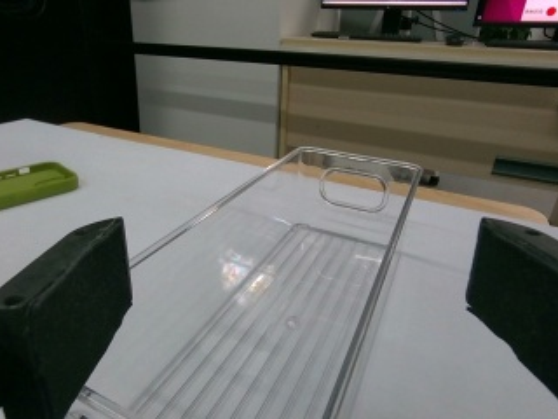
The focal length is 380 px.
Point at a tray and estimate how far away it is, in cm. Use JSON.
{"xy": [258, 283], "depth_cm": 26.4}
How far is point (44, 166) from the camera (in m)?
0.443
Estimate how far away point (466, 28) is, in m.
1.607
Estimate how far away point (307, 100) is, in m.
1.515
